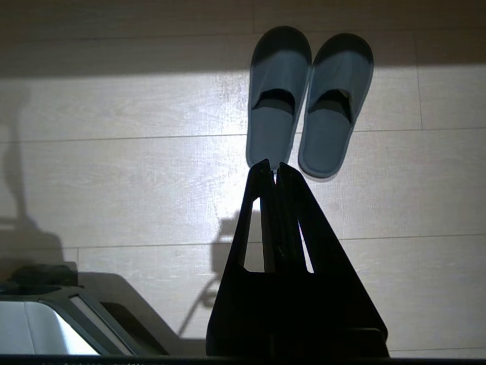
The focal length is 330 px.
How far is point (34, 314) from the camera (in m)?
0.336
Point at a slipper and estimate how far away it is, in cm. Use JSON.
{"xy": [342, 66], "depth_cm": 55.8}
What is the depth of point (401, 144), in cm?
60.4
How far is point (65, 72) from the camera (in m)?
0.617
